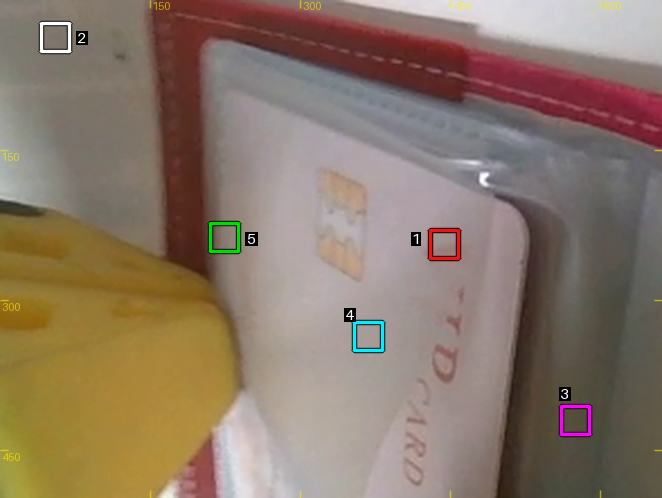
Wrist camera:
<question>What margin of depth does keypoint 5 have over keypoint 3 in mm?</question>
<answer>Around 46 mm</answer>
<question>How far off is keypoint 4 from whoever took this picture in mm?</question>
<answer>Around 108 mm</answer>
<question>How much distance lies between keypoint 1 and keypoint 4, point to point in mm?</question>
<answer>Around 20 mm</answer>
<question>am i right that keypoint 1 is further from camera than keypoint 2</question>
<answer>No</answer>
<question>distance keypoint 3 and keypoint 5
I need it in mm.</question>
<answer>Around 64 mm</answer>
